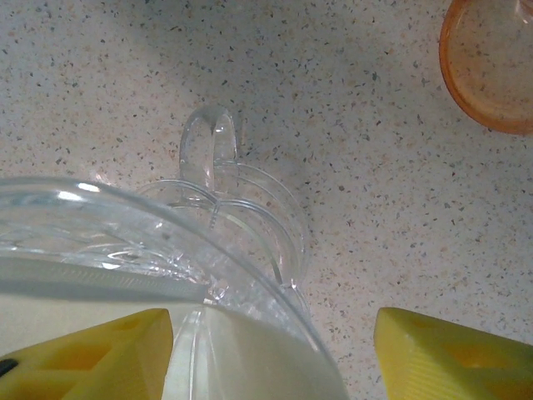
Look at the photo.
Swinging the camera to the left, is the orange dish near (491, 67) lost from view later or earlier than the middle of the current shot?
earlier
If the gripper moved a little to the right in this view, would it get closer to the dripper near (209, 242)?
no
